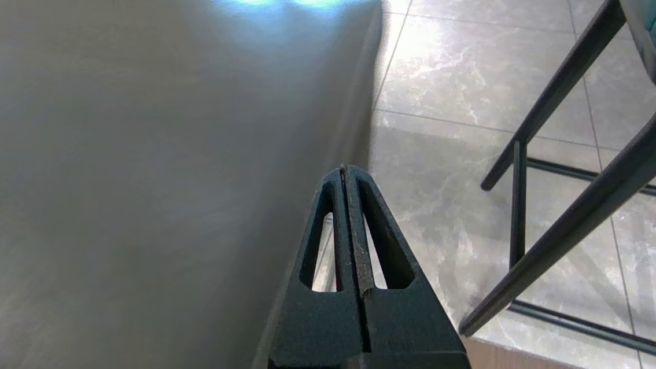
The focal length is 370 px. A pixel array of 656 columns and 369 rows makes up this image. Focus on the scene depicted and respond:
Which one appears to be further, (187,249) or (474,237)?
(474,237)

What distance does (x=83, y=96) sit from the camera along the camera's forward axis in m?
0.272

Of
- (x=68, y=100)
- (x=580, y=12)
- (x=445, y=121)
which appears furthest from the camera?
(x=580, y=12)

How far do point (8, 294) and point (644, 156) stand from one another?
54.2 centimetres

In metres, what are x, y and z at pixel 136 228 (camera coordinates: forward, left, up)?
(0.207, 0.109, -0.025)

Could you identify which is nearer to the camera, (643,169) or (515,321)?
(643,169)

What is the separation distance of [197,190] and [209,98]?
8.2 centimetres

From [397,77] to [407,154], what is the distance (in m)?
0.355

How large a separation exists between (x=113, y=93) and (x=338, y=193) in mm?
242

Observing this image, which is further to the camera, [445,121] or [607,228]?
[445,121]

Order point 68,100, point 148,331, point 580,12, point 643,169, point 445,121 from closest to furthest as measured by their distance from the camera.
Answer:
1. point 148,331
2. point 68,100
3. point 643,169
4. point 445,121
5. point 580,12

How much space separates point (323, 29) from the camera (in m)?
0.319

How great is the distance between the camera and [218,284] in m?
0.187

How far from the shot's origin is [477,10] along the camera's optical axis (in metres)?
1.529

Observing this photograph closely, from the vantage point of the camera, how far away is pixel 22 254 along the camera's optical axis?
19.6 cm

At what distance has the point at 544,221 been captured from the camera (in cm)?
87.9

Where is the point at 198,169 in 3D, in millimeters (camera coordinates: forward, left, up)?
(232, 82, 10)

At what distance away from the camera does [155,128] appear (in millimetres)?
253

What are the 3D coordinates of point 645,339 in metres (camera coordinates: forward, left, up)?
(0.584, -0.489, -0.240)

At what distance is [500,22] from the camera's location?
1.466 meters

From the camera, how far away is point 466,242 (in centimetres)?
84.3

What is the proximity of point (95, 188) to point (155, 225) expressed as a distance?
0.172ft

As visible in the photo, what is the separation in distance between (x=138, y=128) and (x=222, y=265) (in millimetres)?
126
